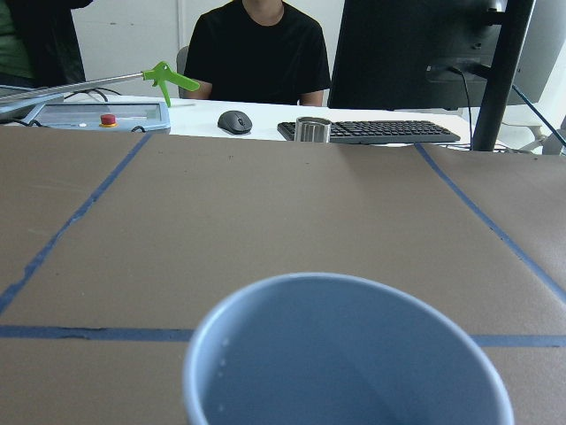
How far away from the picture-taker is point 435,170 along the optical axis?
1.799ft

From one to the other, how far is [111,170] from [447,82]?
578 millimetres

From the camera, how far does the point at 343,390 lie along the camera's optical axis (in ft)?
0.48

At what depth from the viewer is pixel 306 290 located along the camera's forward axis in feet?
0.45

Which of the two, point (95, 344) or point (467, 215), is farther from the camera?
point (467, 215)

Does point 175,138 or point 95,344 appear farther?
point 175,138

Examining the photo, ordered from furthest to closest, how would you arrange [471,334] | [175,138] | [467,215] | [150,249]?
1. [175,138]
2. [467,215]
3. [150,249]
4. [471,334]

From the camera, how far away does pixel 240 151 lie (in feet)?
1.84

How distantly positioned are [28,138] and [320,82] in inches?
42.69

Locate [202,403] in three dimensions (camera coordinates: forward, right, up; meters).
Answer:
(0.120, -0.024, -0.057)

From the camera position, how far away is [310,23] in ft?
4.60

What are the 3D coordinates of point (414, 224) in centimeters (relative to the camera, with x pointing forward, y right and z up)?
(40.4, 12.9, -1.3)

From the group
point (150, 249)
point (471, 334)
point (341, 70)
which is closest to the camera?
point (471, 334)

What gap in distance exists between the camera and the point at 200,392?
111mm

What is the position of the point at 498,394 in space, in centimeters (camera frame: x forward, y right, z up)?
(10.8, 5.7, -4.8)

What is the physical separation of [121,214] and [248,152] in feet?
0.73

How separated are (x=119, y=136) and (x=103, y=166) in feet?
0.37

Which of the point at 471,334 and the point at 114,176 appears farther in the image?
the point at 114,176

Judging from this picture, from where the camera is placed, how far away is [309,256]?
340 millimetres

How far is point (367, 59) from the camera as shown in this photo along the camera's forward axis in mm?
646

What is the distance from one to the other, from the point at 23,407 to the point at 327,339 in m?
0.16

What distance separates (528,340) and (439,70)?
555 mm

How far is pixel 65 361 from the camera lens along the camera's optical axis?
0.23 metres
